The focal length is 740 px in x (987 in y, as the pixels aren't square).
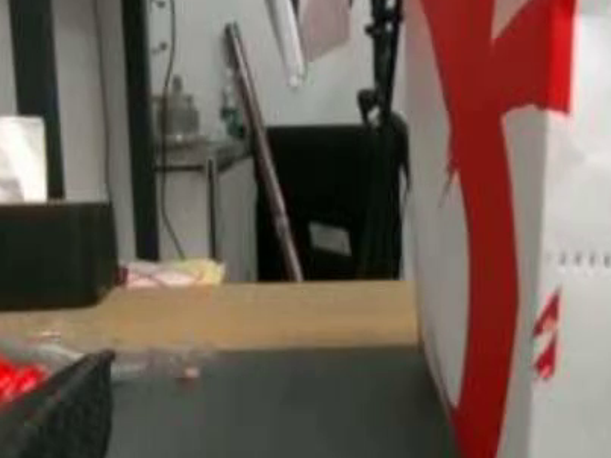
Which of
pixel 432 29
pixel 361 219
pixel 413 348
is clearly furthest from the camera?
pixel 361 219

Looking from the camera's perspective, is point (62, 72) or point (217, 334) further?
point (62, 72)

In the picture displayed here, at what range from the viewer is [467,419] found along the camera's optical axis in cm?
30.2

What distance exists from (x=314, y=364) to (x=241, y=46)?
7.228ft

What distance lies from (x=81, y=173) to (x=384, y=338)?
2.275ft

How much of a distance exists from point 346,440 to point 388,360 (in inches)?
5.40

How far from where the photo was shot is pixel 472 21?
0.289m

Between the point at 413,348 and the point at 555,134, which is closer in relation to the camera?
the point at 555,134

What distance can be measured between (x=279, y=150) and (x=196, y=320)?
2.070 m

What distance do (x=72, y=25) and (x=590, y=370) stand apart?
100.7 centimetres

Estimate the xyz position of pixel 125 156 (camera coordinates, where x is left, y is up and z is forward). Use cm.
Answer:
(32.4, 9.3, 136.1)

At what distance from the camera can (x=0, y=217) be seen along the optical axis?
0.715 metres

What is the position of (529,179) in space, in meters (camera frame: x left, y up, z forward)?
(-0.071, 0.012, 0.233)

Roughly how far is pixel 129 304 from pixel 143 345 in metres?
0.134

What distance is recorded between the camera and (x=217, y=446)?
1.334ft

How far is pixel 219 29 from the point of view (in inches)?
105.53

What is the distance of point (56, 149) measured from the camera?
965 mm

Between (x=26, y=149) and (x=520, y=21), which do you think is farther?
(x=26, y=149)

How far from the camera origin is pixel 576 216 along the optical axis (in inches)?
8.74

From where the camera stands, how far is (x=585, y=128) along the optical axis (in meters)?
0.220

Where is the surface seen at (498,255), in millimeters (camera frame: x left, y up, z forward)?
(-69, -7, 262)

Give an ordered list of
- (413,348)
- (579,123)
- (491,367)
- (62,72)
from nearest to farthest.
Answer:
(579,123), (491,367), (413,348), (62,72)

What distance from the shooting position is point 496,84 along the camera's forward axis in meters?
0.264
